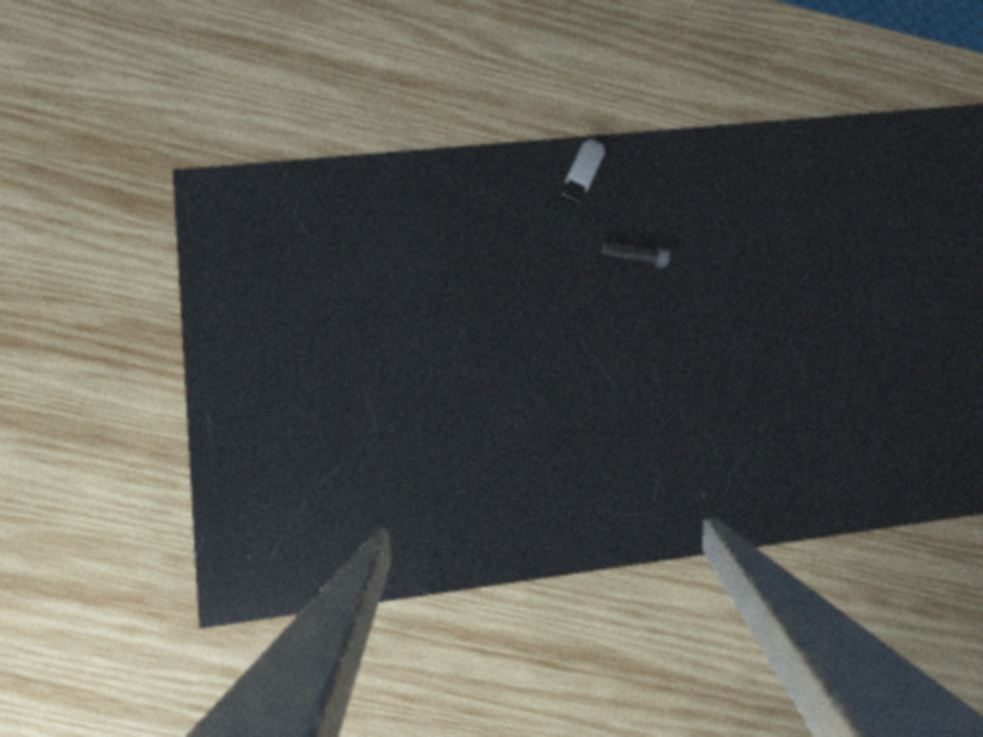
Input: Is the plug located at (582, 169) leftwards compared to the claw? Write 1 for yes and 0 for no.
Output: 0
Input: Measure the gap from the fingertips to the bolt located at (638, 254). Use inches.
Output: 10.8 in
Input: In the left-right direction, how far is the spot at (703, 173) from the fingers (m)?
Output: right: 0.129 m
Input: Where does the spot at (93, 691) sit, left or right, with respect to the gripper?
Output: left
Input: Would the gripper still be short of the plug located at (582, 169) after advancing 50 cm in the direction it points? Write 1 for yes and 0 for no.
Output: 0
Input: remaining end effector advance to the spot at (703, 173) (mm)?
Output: 295 mm
